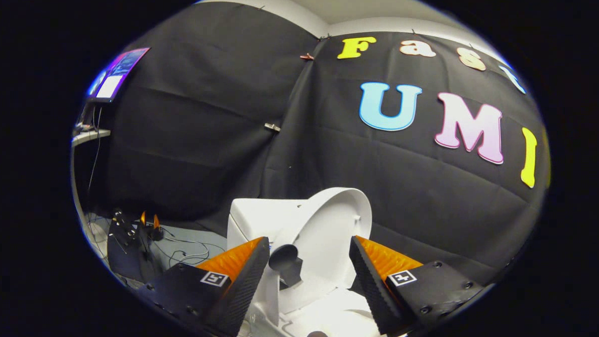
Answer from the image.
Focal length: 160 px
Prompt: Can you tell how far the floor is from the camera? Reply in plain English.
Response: 854 mm or so.

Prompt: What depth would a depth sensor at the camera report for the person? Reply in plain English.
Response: This image doesn't seem to have a person in it.

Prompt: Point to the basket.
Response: This photo doesn't show any basket.

